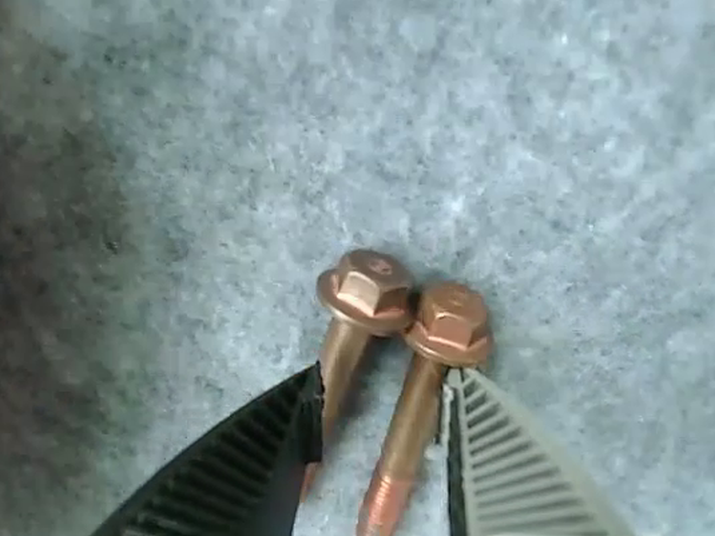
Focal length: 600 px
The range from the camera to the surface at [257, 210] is 12.6 centimetres.
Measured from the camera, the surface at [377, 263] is 12.2 centimetres away.
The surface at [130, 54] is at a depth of 11.4 centimetres.
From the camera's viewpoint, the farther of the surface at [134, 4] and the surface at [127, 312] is the surface at [127, 312].
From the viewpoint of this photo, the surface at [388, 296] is 11.8 centimetres away.
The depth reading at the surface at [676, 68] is 11.4 centimetres.
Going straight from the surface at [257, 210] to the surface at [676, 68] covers 8.5 centimetres.
